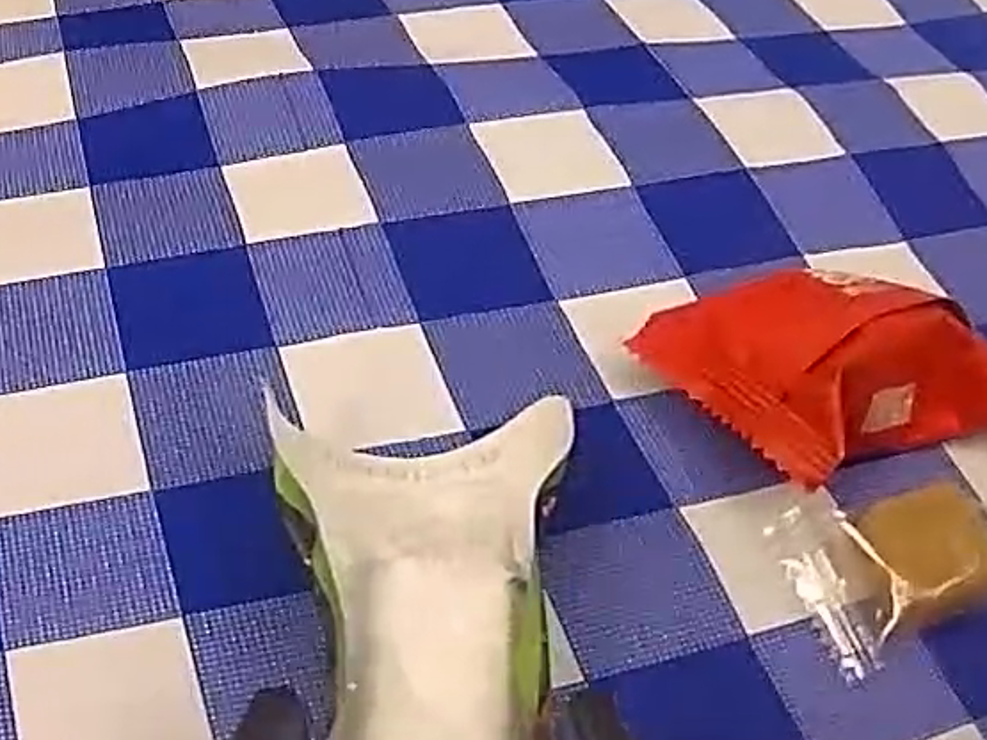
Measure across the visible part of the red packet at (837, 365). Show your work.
Physical span ≈ 3.4 cm
Endpoints: (806, 270), (866, 454)
Apparent span = √((866 − 806)² + (454 − 270)²) = 194 px
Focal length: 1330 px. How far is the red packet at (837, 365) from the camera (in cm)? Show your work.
Depth = focal length × physical span / apparent span = 1330 × 3.4 / 194 = 23.3 cm
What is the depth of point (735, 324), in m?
0.226
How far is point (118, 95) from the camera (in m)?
0.293
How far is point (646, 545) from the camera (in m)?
0.212
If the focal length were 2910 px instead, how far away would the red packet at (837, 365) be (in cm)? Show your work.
Depth = focal length × physical span / apparent span = 2910 × 3.4 / 194 = 51.0 cm
